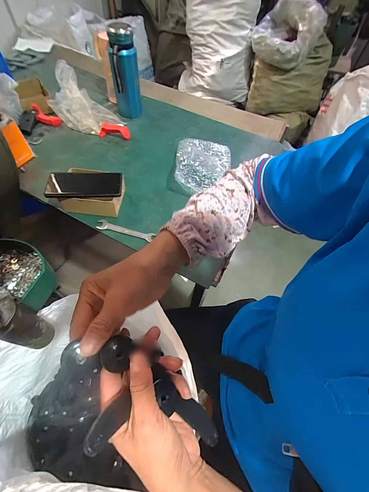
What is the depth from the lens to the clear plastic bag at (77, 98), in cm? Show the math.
Edge pixels: (59, 59), (120, 123)
True size parallel to the image plane ~ 25.0 cm
Apparent size = sqrt((120 - 59)**2 + (123 - 59)**2) = 88 px
Focal length ~ 230 px
Distance = focal length * true size / apparent size = 230 * 25.0 / 88 = 65.3 cm
